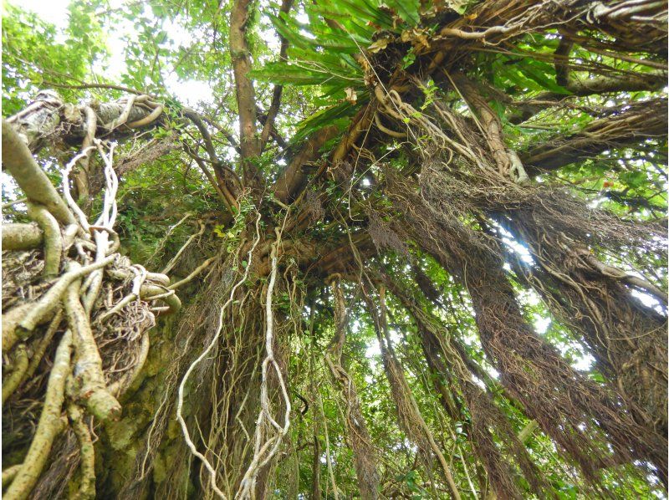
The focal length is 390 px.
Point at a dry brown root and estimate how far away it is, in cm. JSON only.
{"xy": [88, 358], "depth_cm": 112.5}
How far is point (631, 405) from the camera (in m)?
1.382
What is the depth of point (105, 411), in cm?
100.8
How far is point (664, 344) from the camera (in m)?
1.367
